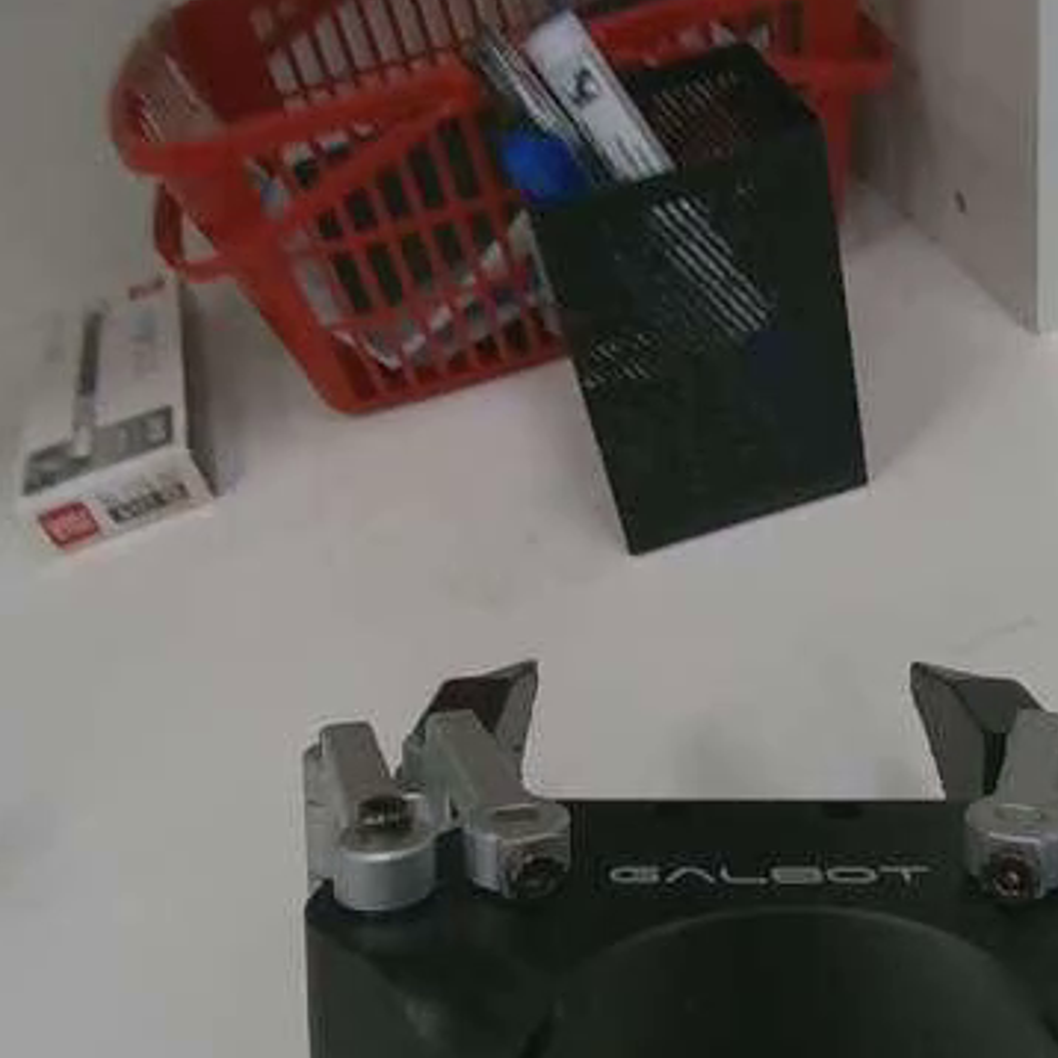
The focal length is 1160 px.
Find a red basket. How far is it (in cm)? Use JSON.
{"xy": [391, 143], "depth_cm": 33.0}
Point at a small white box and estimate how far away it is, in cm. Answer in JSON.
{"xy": [110, 412], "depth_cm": 40.1}
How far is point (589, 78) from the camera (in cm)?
30.3
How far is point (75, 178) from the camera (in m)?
0.496
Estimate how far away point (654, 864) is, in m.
0.127
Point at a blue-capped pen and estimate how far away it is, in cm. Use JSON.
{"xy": [533, 166], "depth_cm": 25.4}
